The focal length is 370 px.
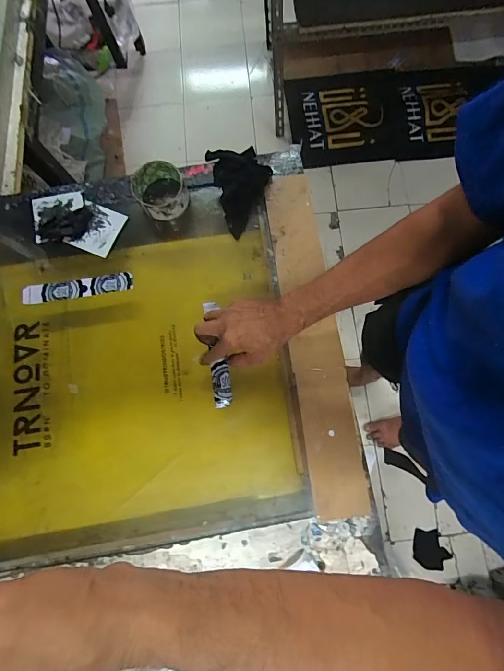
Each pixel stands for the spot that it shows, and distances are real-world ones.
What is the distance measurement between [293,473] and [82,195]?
55.8 cm

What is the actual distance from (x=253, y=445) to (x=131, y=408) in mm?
201

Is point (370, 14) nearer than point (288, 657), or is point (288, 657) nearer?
point (288, 657)

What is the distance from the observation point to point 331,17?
1099 mm

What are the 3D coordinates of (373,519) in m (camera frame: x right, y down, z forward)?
(0.169, 0.249, 0.511)

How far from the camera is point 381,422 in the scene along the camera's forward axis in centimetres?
125.1

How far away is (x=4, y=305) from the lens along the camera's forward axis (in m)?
0.636

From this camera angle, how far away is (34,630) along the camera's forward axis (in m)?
0.184

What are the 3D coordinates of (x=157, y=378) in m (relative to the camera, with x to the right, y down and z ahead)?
(-0.150, 0.066, 0.612)

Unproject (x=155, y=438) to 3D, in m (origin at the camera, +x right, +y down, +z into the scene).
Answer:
(-0.145, 0.156, 0.591)

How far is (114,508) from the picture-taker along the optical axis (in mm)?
575

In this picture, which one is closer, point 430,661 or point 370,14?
point 430,661

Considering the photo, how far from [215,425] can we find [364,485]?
9.20 inches

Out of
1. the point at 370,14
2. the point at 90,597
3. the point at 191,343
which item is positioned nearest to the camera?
the point at 90,597

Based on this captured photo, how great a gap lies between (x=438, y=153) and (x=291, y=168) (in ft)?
3.729

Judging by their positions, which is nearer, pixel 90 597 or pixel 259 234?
pixel 90 597

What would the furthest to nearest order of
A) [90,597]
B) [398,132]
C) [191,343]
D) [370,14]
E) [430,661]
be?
[398,132] > [370,14] > [191,343] > [430,661] > [90,597]

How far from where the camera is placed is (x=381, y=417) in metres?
1.309

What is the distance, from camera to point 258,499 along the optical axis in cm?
55.6

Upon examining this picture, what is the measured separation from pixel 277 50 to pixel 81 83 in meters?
0.683

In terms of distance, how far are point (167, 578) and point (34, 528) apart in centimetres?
45.3

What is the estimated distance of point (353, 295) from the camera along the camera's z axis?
0.452m

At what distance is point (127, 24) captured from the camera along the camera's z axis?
134.0 cm
